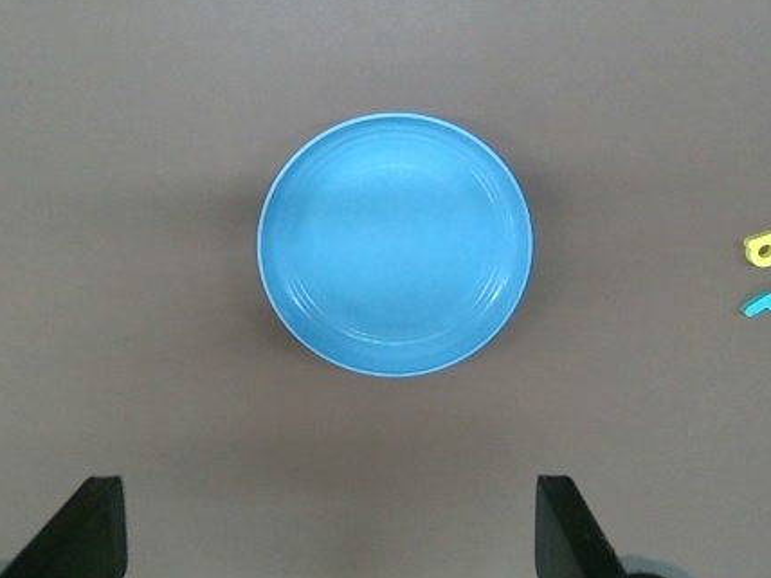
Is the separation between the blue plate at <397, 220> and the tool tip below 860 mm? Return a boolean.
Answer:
true
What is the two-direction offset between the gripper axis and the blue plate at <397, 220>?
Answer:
25 mm right, then 36 mm up
